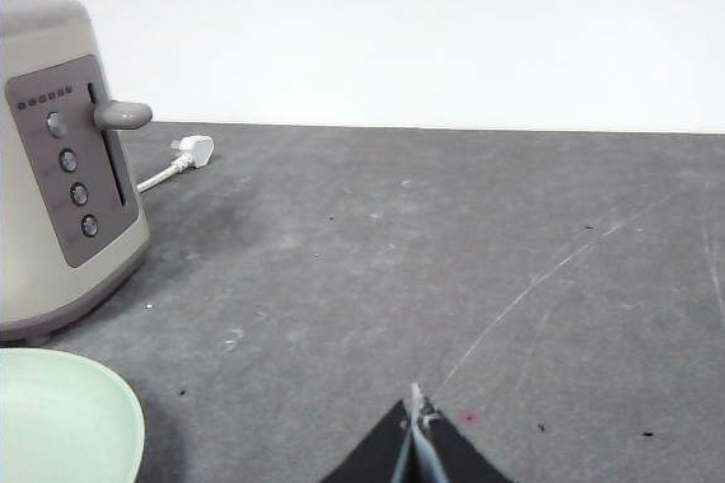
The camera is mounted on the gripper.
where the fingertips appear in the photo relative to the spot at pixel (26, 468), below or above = above
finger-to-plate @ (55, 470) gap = 22 centimeters
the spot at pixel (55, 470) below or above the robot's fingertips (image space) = below
